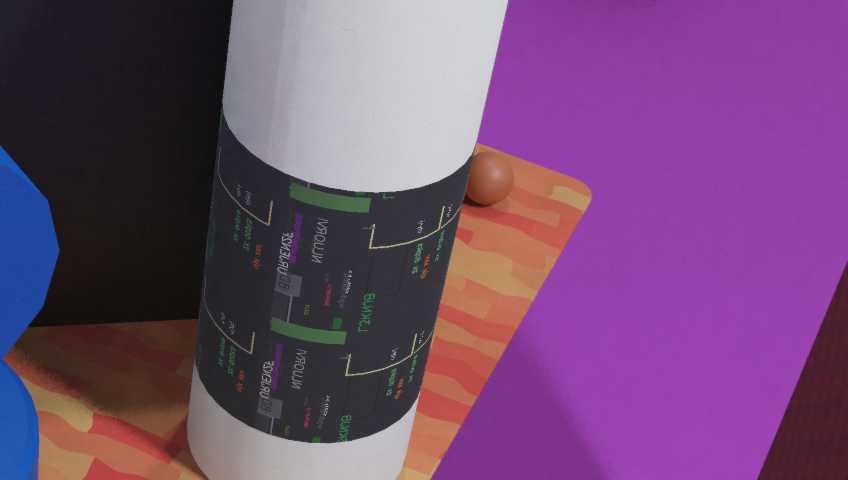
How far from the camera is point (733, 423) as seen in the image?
1862 millimetres

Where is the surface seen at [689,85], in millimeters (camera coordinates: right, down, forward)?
(391, -228, 2434)

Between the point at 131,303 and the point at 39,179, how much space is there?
0.251ft

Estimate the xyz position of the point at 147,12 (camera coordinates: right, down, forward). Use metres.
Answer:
(-0.101, -0.083, 0.604)

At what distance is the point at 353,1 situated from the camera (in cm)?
49.1

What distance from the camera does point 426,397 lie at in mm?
690

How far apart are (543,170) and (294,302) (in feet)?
0.979

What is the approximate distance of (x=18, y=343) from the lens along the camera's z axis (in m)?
0.675

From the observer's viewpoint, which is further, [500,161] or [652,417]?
[652,417]

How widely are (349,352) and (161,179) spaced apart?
4.97 inches

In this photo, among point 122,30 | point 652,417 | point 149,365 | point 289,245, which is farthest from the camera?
point 652,417

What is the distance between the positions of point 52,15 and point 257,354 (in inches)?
5.63

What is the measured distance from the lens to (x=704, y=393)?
1895 millimetres

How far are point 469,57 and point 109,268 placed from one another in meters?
0.223

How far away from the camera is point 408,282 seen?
56.8 centimetres

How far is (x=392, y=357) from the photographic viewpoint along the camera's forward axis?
58.9cm

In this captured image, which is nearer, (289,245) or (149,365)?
(289,245)

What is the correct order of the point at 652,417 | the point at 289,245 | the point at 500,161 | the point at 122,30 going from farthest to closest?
the point at 652,417 → the point at 500,161 → the point at 122,30 → the point at 289,245

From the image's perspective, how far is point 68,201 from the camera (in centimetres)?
64.9

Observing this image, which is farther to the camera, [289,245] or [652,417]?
[652,417]

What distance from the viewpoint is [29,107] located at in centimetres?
61.7

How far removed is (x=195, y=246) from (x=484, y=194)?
0.550 feet

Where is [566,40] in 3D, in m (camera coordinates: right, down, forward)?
(0.214, -0.299, 2.478)
